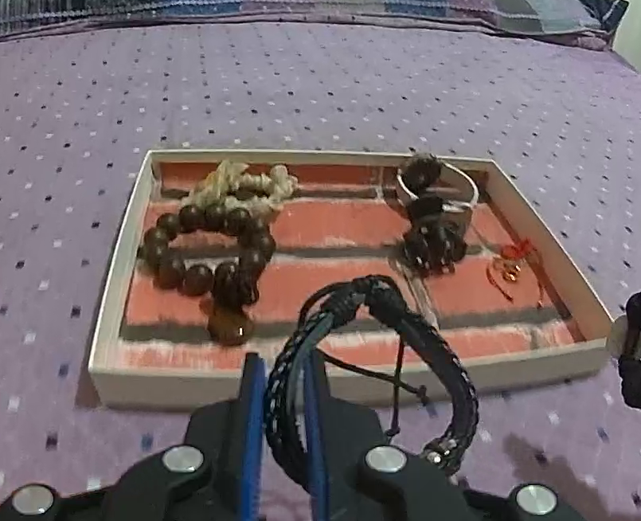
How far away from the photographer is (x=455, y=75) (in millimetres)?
801

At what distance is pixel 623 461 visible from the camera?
24.7 centimetres

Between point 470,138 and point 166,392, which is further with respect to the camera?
point 470,138

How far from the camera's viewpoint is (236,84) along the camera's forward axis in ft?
2.062

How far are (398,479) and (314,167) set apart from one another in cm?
39.2

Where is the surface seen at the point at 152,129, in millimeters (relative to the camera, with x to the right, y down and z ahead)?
(-188, -147, 515)

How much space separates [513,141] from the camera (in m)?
0.594

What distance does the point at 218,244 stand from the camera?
37.2cm

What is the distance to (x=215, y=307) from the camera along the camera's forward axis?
0.309 m

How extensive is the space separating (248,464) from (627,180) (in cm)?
66.1

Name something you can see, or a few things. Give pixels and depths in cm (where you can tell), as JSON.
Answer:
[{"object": "white jewelry tray", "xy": [343, 382], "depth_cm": 25.9}, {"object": "pale bead bracelet", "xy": [248, 186]}, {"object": "black braided cord bracelet", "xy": [427, 351]}, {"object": "brown bead bracelet", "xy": [204, 256]}]

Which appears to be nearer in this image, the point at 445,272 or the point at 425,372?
the point at 425,372

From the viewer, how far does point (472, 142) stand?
22.29 inches

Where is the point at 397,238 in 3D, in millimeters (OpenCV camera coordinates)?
(64, -18, 404)

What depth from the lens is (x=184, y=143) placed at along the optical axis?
489 mm

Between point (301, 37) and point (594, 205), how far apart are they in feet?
2.033

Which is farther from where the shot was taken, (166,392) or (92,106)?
(92,106)

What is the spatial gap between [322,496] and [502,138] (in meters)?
0.605
